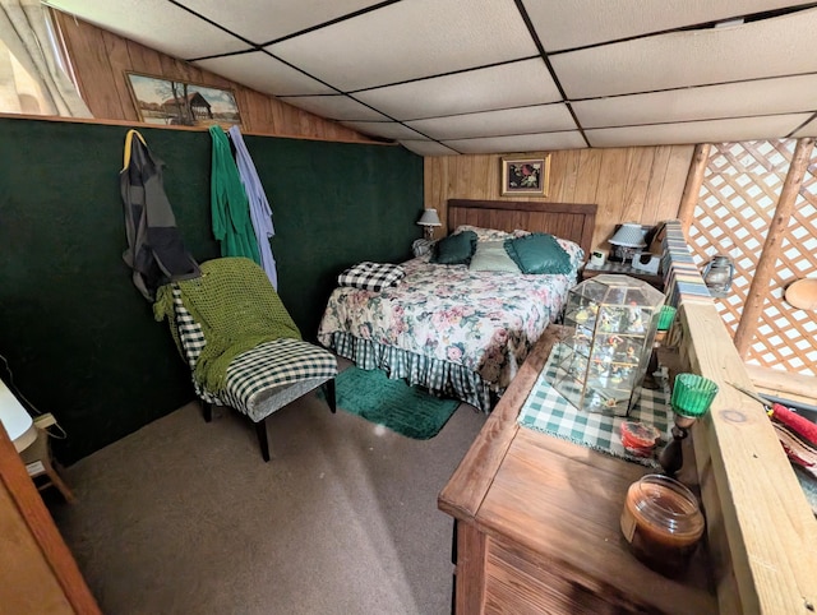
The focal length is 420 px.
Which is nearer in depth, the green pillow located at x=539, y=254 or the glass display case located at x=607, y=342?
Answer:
The glass display case
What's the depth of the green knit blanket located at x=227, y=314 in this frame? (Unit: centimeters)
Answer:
About 219.5 centimeters
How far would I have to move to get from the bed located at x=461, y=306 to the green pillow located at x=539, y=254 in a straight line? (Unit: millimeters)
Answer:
About 966 millimeters
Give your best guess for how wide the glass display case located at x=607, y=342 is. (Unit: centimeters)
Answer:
About 24.9 centimeters
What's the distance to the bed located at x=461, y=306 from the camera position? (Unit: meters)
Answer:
About 2.369 meters
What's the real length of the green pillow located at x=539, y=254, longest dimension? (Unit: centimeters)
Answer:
About 47.4 centimeters
